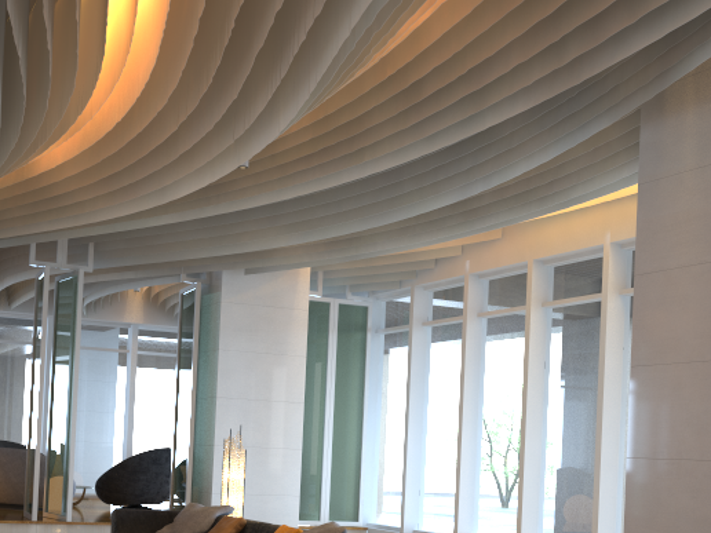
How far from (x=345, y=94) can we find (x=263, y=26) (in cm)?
217

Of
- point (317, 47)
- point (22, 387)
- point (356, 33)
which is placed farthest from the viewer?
point (22, 387)

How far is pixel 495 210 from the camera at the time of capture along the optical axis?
11.9 meters

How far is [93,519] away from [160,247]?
3708mm

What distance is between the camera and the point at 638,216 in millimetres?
8511

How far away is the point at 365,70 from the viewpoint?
31.1 ft

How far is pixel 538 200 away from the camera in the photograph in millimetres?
11348

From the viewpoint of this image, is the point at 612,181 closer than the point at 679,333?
No

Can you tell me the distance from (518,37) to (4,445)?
14.7 m

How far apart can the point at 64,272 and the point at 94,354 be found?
6.48 m

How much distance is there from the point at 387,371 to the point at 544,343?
383 centimetres

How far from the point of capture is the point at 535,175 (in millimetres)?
11177

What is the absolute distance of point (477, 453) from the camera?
49.0 feet

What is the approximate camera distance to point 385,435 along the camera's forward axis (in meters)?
17.2

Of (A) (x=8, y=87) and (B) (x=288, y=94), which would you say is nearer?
(B) (x=288, y=94)

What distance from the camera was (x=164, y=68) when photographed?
979 centimetres

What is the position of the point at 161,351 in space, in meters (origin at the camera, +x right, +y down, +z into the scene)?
(-3.73, 1.64, 23.48)

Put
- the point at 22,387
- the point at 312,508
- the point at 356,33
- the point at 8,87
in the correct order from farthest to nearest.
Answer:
the point at 22,387 > the point at 312,508 > the point at 8,87 > the point at 356,33

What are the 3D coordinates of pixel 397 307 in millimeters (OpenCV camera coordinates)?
(588, 587, 17261)

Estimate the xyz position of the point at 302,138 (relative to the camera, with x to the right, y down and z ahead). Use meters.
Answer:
(-0.45, -1.07, 10.65)

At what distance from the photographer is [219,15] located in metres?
8.49

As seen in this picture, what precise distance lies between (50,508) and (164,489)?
137 inches
